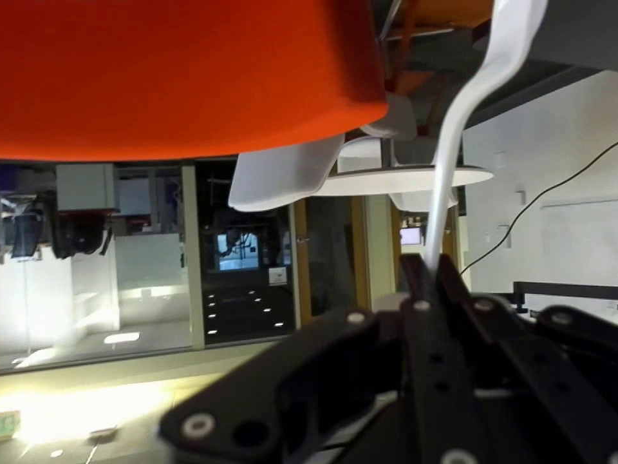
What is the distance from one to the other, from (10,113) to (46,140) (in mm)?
63

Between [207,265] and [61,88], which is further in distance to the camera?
[207,265]

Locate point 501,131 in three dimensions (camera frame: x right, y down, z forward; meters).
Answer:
(1.400, -0.732, 3.353)

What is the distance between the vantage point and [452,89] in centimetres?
297.3

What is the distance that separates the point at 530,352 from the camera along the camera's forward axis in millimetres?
97

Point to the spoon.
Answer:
(455,122)

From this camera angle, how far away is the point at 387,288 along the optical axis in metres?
4.861

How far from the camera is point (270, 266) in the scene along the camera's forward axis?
515.2 cm

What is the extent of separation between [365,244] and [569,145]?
234.9 cm

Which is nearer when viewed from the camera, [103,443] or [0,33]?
[0,33]

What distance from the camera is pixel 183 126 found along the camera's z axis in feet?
2.631

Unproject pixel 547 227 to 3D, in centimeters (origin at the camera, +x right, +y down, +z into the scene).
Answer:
(155.5, -2.7, 299.5)

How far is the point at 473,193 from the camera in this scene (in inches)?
146.18

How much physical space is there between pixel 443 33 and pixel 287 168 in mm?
1226

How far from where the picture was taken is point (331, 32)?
2.173 ft

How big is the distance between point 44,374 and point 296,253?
8.478 ft

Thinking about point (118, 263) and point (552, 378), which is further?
point (118, 263)

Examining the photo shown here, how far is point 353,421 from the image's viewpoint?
0.395ft
